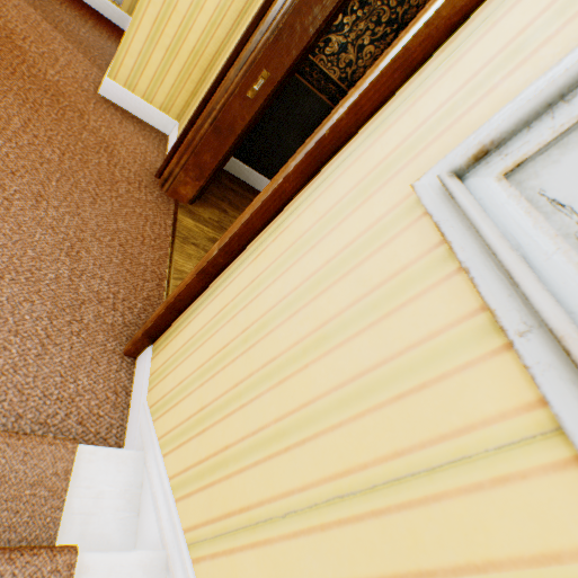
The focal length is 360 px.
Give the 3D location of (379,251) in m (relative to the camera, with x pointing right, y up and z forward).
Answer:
(0.20, 0.09, 0.84)

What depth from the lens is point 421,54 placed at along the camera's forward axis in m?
0.92

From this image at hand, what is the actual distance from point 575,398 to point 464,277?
25cm

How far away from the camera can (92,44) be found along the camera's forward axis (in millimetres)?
3296

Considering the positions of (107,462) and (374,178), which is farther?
(107,462)

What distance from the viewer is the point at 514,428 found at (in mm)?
540

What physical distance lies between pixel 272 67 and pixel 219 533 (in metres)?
2.36

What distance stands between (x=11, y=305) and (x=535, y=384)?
1.89m

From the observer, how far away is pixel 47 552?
86 centimetres

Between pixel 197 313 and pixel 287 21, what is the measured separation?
5.77 ft

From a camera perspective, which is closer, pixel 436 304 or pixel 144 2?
pixel 436 304

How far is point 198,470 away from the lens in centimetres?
109

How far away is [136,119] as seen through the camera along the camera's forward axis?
3.07 m

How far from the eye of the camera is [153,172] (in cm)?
281

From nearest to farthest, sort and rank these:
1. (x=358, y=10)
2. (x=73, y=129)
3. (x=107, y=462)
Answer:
(x=107, y=462) < (x=73, y=129) < (x=358, y=10)

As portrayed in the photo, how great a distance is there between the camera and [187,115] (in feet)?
9.95

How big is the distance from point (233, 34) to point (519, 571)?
3.34 m

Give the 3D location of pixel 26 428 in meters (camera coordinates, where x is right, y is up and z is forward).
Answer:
(-1.02, -0.54, 1.34)

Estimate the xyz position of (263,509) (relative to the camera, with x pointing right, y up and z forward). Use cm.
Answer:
(-6, -51, 84)

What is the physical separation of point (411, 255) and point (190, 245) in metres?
2.12

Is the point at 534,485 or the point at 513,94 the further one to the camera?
the point at 513,94

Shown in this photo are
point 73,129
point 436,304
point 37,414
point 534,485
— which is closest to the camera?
point 534,485

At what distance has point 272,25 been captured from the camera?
2.05 metres
